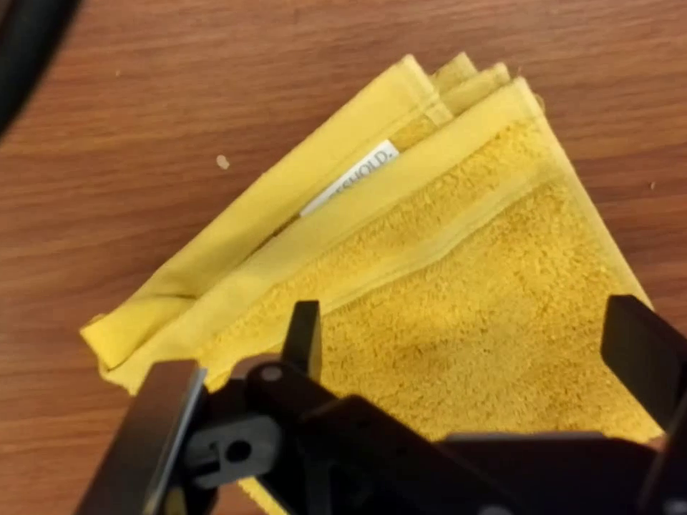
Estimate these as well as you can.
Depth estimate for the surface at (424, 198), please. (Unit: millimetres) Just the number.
202
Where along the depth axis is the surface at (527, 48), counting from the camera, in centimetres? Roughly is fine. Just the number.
21
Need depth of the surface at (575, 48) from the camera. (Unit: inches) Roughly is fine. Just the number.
8
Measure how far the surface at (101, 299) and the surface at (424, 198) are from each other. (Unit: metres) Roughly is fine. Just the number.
0.15
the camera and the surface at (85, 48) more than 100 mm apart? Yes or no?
Yes.
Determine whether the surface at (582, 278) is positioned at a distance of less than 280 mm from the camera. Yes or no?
Yes.
